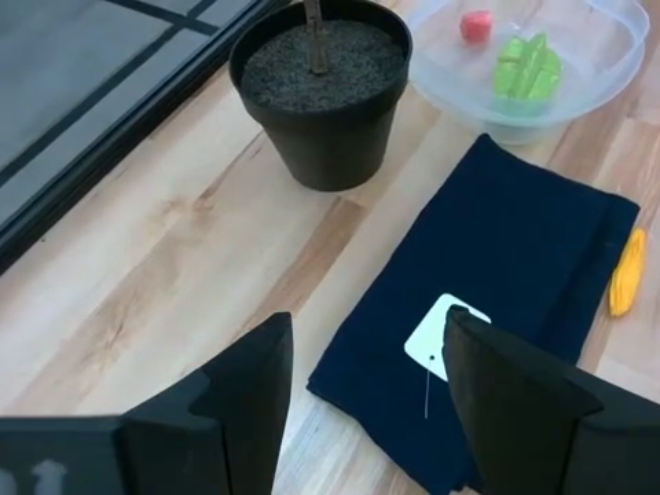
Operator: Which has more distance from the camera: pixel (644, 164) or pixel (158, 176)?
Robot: Looks like pixel (158, 176).
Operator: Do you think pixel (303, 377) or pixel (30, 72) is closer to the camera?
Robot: Looks like pixel (303, 377).
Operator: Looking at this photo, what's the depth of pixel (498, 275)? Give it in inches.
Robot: I'd say 11.4 inches.
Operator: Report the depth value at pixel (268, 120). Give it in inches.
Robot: Looks like 11.1 inches.
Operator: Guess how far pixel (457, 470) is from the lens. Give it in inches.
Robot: It's about 8.8 inches away.
